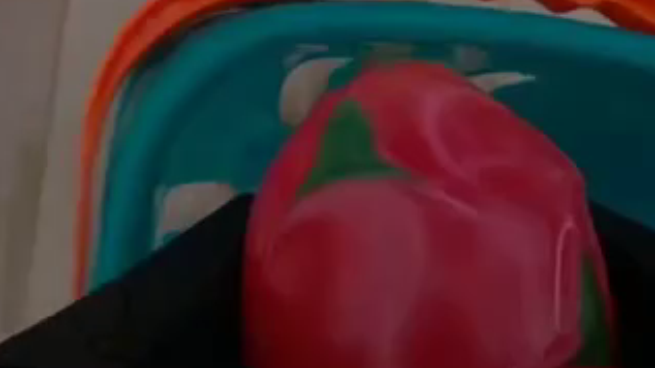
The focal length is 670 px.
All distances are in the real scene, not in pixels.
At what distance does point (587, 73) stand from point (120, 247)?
0.368 feet

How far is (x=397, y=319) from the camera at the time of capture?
71 millimetres

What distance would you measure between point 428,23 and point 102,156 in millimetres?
70

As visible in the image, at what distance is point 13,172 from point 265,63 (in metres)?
0.112

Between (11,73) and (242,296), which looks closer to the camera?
(242,296)

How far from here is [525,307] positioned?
0.071 m

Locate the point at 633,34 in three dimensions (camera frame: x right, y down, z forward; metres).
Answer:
(0.072, -0.035, 0.152)

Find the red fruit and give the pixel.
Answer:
(366, 356)

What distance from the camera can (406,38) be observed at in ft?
0.454

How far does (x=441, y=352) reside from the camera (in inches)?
2.79

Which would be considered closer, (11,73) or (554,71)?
(554,71)

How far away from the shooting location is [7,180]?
0.673 feet

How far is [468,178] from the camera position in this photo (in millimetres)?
76

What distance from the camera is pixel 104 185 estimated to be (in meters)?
0.125

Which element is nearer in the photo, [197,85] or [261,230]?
[261,230]

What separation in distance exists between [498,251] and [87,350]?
0.042 metres

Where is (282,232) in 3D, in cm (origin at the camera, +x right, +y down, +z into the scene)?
(-0.5, 0.6, 7.9)

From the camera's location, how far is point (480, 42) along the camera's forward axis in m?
0.144
